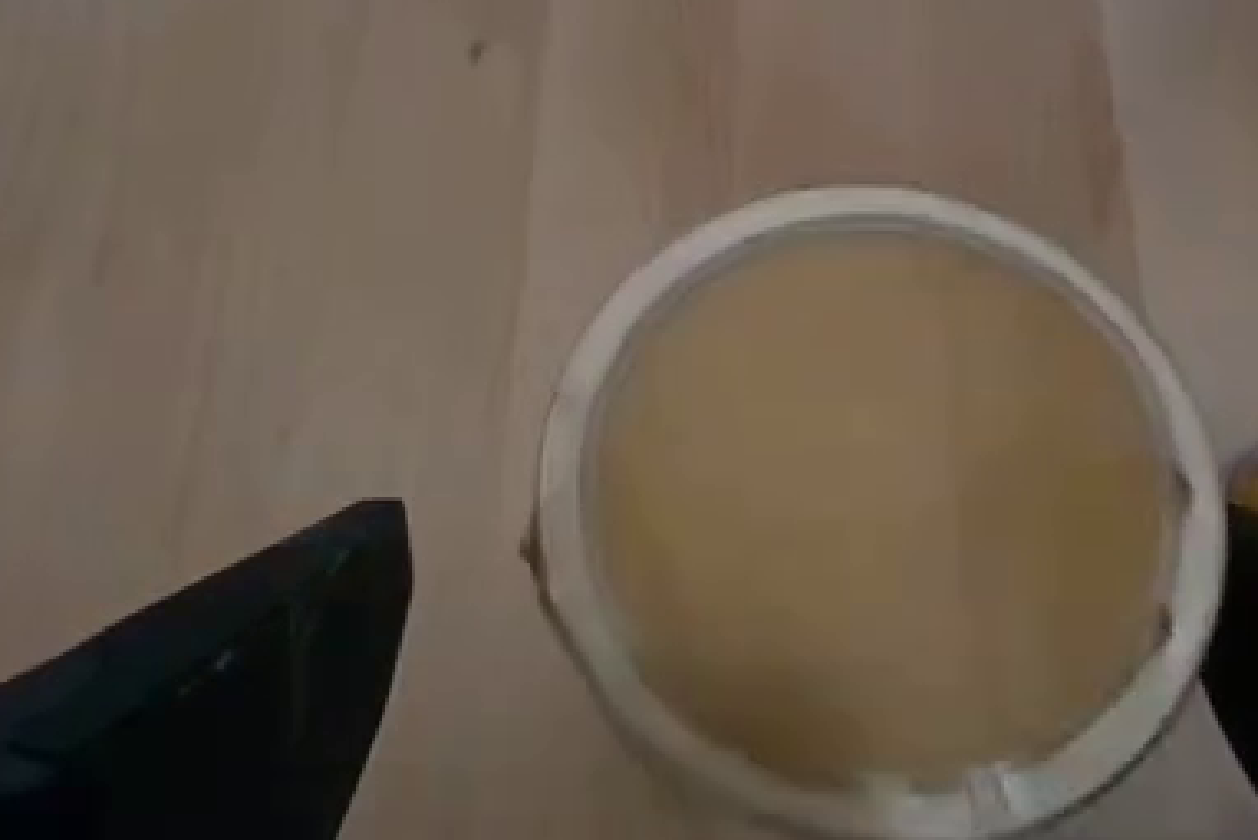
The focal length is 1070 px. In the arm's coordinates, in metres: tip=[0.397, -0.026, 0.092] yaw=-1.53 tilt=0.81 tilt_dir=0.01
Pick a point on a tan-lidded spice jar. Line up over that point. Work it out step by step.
Tan-lidded spice jar: pixel (874, 518)
Where the gripper would land: (798, 550)
Error right in the image: about 0.004 m
Error up in the image: about -0.003 m
Image right, in the arm's axes = (cos(yaw), sin(yaw)) = (cos(-1.53), sin(-1.53)) = (0.041, -0.999)
Image up, in the arm's axes = (-sin(yaw), cos(yaw)) = (0.999, 0.041)
Move = error right * image right + error up * image up = 0.004 * (0.041, -0.999) + (-0.003) * (0.999, 0.041) = (-0.003, -0.004) m
Goal = tip + move = (0.397, -0.026) + (-0.003, -0.004) = (0.394, -0.030) m
Length of the move = sqrt((-0.003)^2 + (-0.004)^2) = 0.005 m
Already lined up (within 0.02 m)? 0.005 < 0.02, so yes
